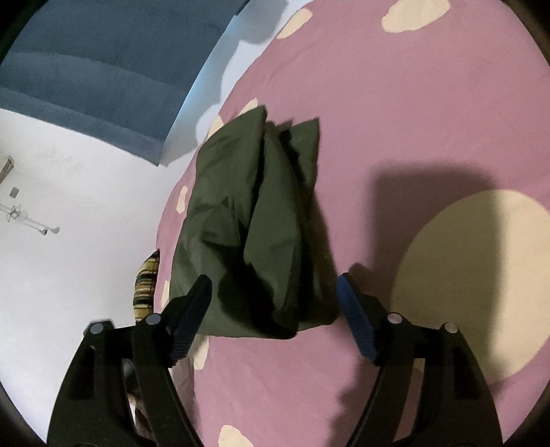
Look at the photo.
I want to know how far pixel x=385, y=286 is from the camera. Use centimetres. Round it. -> 11 centimetres
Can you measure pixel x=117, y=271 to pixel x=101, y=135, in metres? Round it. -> 0.81 metres
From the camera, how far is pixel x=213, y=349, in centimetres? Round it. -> 26 centimetres
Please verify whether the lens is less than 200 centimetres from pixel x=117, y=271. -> yes
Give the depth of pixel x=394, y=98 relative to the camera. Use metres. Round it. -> 0.12 metres
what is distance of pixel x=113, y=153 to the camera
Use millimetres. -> 809 millimetres
